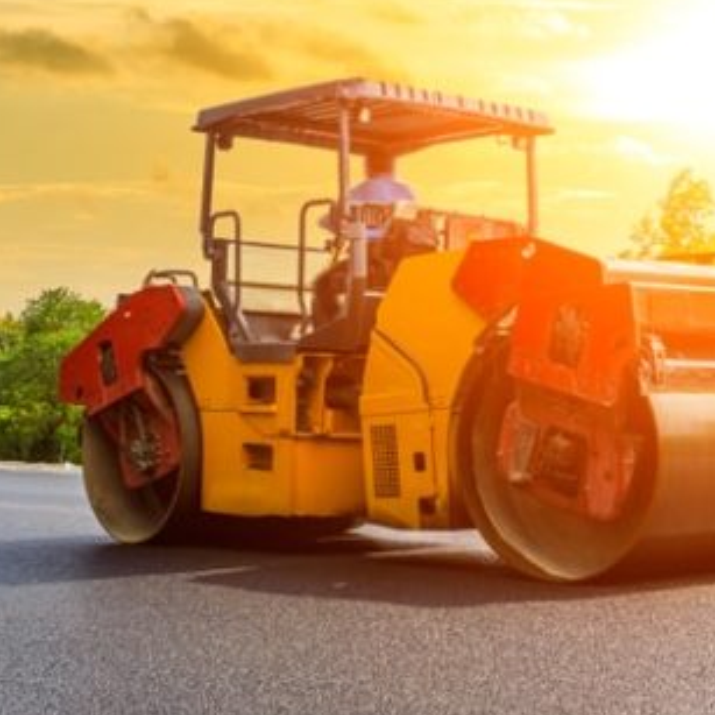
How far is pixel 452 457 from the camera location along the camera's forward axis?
31.3ft

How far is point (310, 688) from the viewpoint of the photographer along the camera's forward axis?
6.38 meters

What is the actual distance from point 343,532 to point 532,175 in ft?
10.1

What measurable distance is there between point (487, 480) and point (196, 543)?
9.88 feet

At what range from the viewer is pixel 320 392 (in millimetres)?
10646

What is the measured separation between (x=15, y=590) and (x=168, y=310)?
2.51 meters

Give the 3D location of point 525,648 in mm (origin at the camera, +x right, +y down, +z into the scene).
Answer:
(647, 1128, 7207)

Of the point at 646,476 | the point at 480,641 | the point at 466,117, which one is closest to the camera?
the point at 480,641

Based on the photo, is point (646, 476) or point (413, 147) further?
point (413, 147)

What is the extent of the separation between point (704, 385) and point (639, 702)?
3.41 meters

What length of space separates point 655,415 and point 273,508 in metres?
2.83

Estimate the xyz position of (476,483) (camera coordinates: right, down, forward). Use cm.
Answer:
(61, 65, 953)

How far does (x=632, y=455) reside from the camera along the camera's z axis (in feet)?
29.6

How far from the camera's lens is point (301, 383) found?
1075 centimetres

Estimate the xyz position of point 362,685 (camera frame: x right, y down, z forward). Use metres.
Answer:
(0.01, 1.14, 6.42)

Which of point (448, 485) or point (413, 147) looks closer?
point (448, 485)

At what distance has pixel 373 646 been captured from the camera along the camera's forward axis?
7351mm

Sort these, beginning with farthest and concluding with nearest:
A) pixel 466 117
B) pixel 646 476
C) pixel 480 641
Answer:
pixel 466 117
pixel 646 476
pixel 480 641

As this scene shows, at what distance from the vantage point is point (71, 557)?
37.3 ft

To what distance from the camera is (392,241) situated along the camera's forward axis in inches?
419

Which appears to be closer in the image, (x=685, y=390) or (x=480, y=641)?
(x=480, y=641)

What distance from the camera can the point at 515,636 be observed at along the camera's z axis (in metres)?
7.51

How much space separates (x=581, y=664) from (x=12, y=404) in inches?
1677
